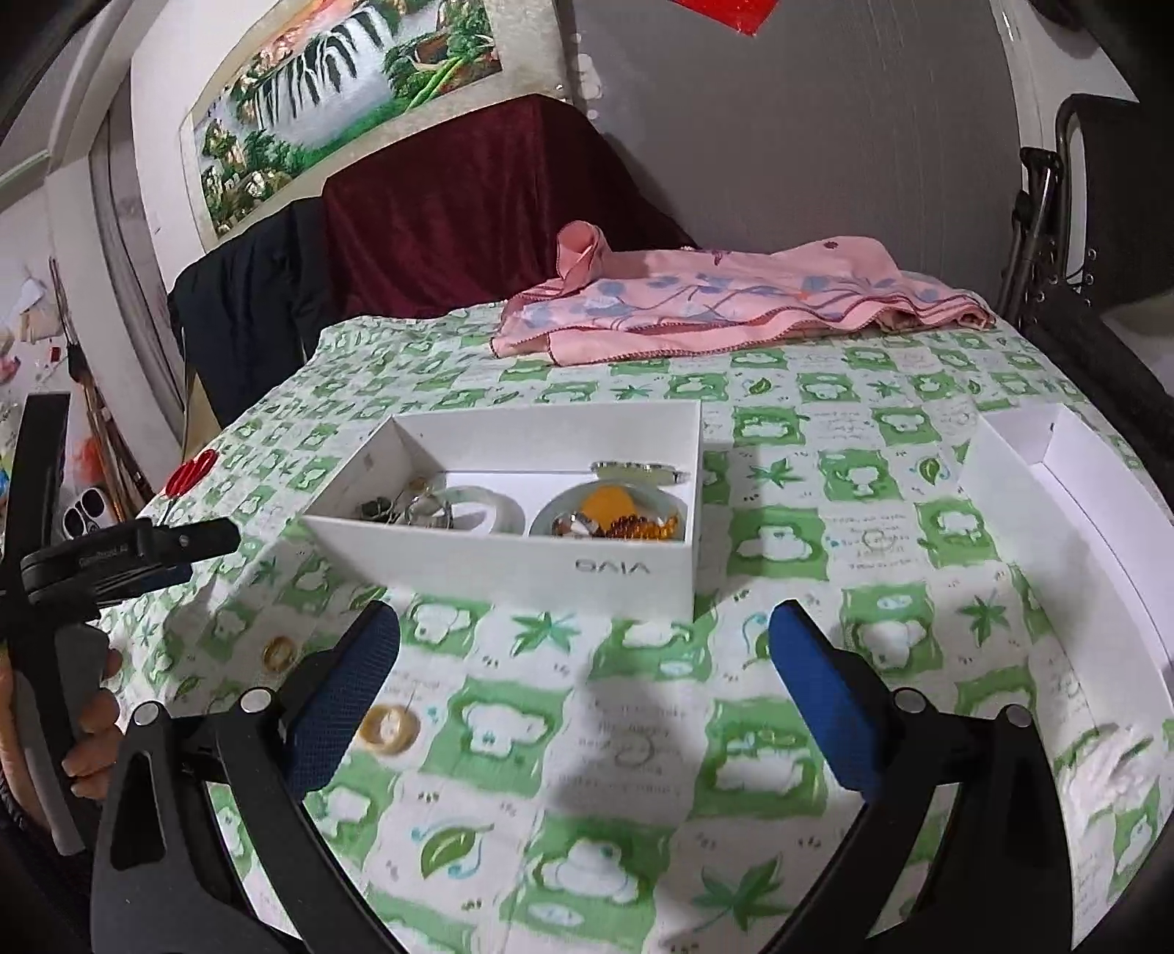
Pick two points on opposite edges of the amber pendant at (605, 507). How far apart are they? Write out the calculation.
Real span ≈ 2.3 cm
Edges: (586, 517), (631, 495)
Span in pixels = √((631 - 586)² + (517 - 495)²) = 50 px
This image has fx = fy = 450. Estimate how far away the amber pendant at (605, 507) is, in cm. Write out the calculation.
Distance from the camera = focal length × real span / span in pixels = 450 × 2.3 / 50 = 20.7 cm
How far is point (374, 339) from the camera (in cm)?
57.7
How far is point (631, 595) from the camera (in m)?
0.161
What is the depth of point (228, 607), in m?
0.208
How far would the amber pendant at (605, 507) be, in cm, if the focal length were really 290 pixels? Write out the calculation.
Distance from the camera = focal length × real span / span in pixels = 290 × 2.3 / 50 = 13.3 cm
